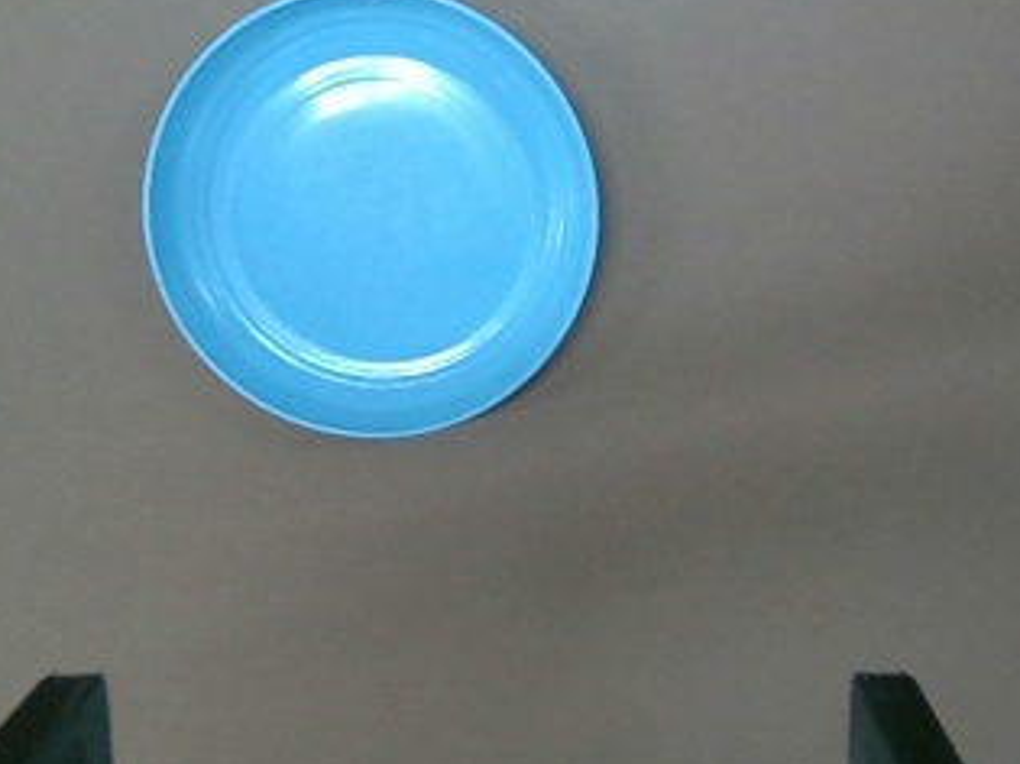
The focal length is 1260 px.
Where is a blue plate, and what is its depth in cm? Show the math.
Pixel: (370, 182)
Endpoints: (144, 210), (597, 210)
Apparent size = 597 − 144 = 453 px
Physical size ≈ 19.9 cm
Depth = focal length × physical size / apparent size = 1260 × 19.9 / 453 = 55.4 cm
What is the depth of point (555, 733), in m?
0.594
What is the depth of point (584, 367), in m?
0.574
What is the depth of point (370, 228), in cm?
56.4
